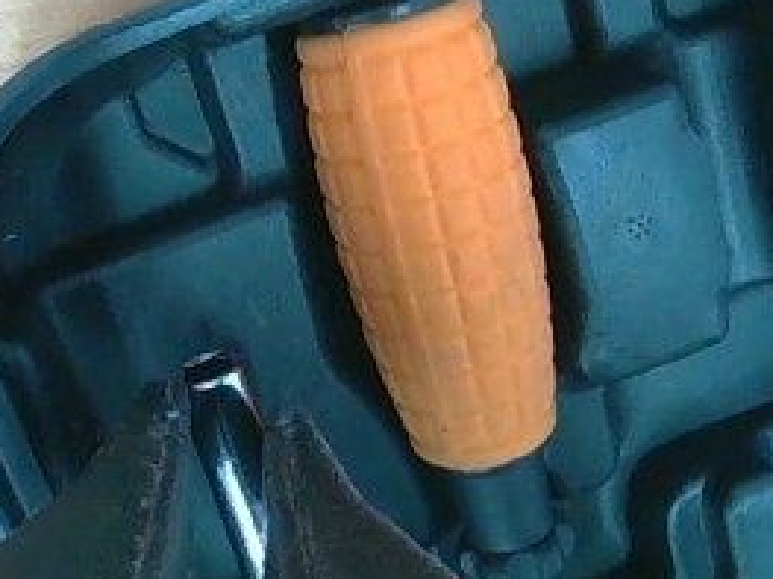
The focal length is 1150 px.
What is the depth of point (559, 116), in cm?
15.1
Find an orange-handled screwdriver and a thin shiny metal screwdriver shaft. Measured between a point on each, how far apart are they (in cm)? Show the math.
Orange-handled screwdriver: at (424, 239), depth ≈ 14.3 cm
Thin shiny metal screwdriver shaft: at (233, 459), depth ≈ 15.4 cm
Gap across the image ≈ 3.8 cm
Depth gap = 15.4 - 14.3 = 1.1 cm
Distance = √(gap across the image² + depth gap²) = √(3.8² + 1.1²) = 4.0 cm
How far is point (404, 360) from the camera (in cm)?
15.1
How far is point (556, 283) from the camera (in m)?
0.157
